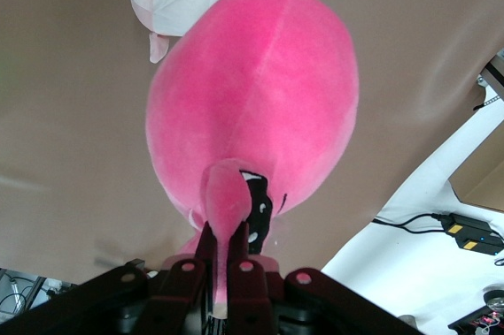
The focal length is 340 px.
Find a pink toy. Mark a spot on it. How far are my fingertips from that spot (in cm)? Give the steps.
Where the fingertips would meet: at (226, 256), depth ≈ 16.4 cm
Pink toy: at (252, 107), depth ≈ 18.5 cm
Ahead = object depth - fingertip depth = 18.5 - 16.4 = 2.1 cm
Right of the fingertips ≈ 1.3 cm
Down from the fingertips ≈ -7.3 cm
Distance = √(ahead² + right² + down²) = √(2.1² + 1.3² + (-7.3)²) = 7.7 cm
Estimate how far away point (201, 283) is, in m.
0.111
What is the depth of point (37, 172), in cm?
84.6
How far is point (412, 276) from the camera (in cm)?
100.6
